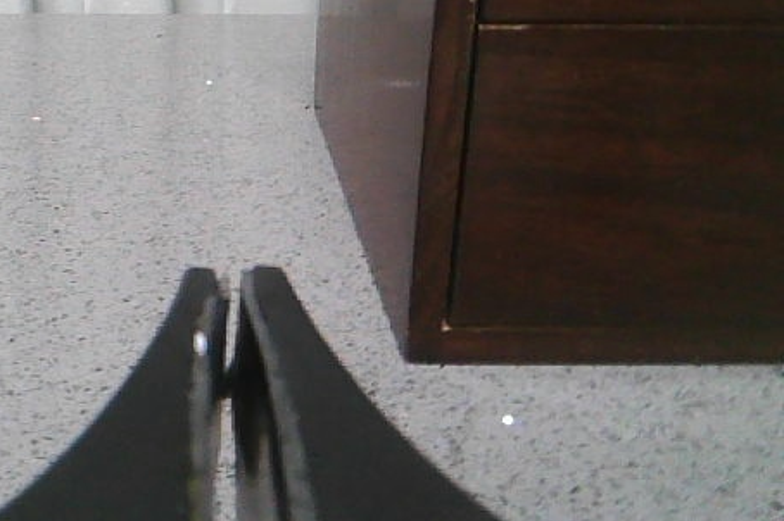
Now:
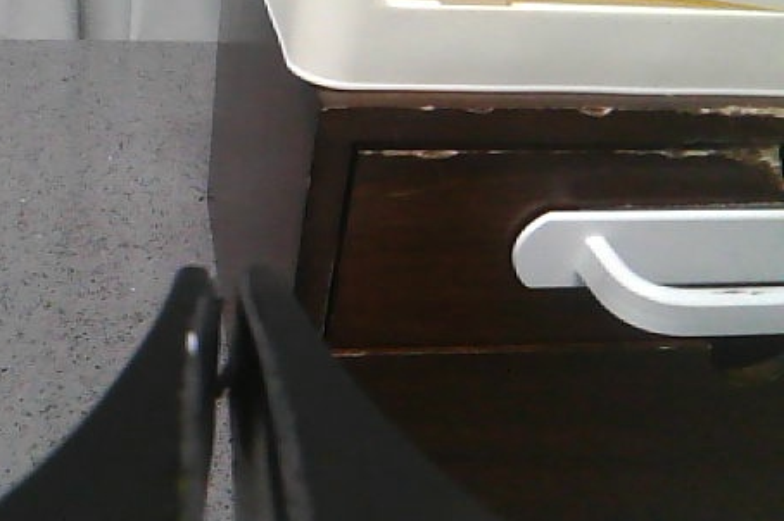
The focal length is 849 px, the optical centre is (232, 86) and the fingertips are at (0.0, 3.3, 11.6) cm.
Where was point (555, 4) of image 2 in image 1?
out of view
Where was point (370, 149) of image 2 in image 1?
out of view
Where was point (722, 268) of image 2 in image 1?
out of view
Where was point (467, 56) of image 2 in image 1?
out of view
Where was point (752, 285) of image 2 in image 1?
out of view
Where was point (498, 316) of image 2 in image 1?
out of view
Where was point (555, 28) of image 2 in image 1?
out of view
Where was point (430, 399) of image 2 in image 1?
[608, 101]
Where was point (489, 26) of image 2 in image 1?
out of view
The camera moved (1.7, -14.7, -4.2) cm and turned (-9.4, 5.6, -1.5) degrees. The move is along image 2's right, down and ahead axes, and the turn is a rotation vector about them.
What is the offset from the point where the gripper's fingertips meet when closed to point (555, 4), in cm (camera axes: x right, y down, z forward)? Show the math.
Same point in image 1: out of view, so can't triangulate
Depth by eye ~ 25.2 cm
Right of the camera = (x - centre x) * depth / focal length = (555 - 232) * 25.2 / 849 = 9.6 cm
Down from the camera = (y - centre y) * depth / focal length = (4 - 86) * 25.2 / 849 = -2.4 cm
Offset = (right, down, depth) - fingertips = (9.6, -2.4, 25.2) - (0.0, 3.3, 11.6) = (9.6, -5.7, 13.6) cm
Between the fingers? no
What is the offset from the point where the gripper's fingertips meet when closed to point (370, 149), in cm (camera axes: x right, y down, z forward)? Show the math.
Same point in image 1: out of view, so can't triangulate
Depth by eye ~ 25.5 cm
Right of the camera = (x - centre x) * depth / focal length = (370 - 232) * 25.5 / 849 = 4.1 cm
Down from the camera = (y - centre y) * depth / focal length = (149 - 86) * 25.5 / 849 = 1.9 cm
Offset = (right, down, depth) - fingertips = (4.1, 1.9, 25.5) - (0.0, 3.3, 11.6) = (4.1, -1.4, 13.9) cm
Between the fingers? no
